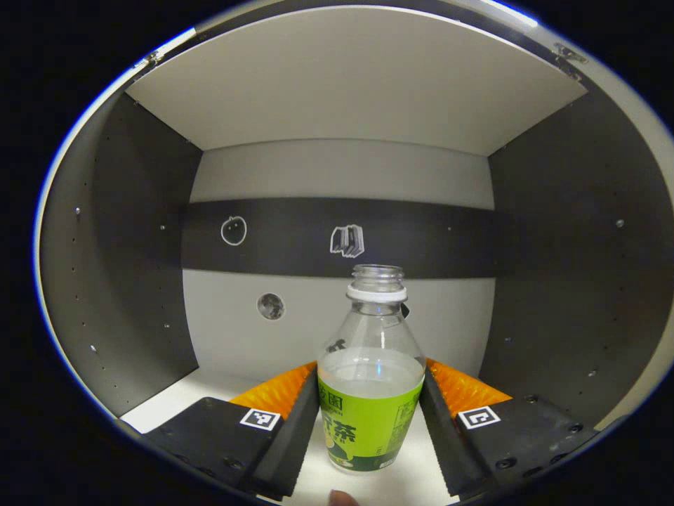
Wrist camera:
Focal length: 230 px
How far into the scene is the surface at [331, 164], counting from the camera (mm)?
Somewhere near 288mm.
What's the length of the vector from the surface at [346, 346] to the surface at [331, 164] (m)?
They're about 0.264m apart.
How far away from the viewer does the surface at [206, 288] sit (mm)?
Estimated at 294mm.
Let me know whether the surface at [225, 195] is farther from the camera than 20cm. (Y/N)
Y
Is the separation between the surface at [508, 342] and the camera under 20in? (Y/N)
Y
